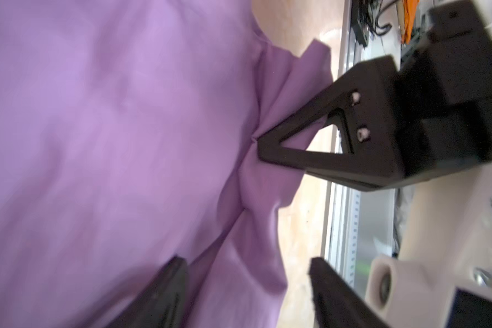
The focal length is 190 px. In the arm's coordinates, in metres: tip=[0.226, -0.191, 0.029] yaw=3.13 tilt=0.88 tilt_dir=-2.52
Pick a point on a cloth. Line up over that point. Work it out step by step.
Cloth: pixel (131, 96)
Going straight down, the gripper lands at: (223, 256)
Error right in the picture ~ -0.046 m
Error up in the picture ~ 0.077 m
Picture right, in the arm's axes = (cos(yaw), sin(yaw)) = (cos(3.13), sin(3.13)) = (-1.000, 0.012)
Picture up, in the arm's axes = (-sin(yaw), cos(yaw)) = (-0.012, -1.000)
Move = error right * picture right + error up * picture up = -0.046 * (-1.000, 0.012) + 0.077 * (-0.012, -1.000) = (0.045, -0.078) m
Target = tip + move = (0.226, -0.191) + (0.045, -0.078) = (0.271, -0.269) m
Length of the move = sqrt(0.045**2 + (-0.078)**2) = 0.090 m
Lined up already (within 0.02 m)? 0.090 >= 0.02, so no
